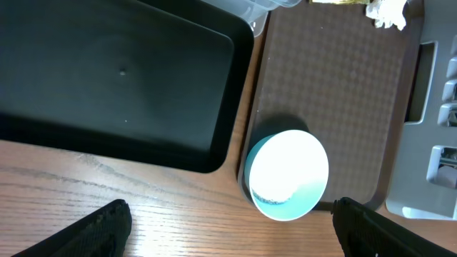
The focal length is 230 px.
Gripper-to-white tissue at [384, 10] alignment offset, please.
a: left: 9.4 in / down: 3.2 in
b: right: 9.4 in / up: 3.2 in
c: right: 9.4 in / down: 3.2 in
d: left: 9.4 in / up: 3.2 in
b
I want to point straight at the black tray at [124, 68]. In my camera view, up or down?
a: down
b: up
b
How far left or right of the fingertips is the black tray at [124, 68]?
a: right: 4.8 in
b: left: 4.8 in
b
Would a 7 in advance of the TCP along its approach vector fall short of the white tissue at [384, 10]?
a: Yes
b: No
a
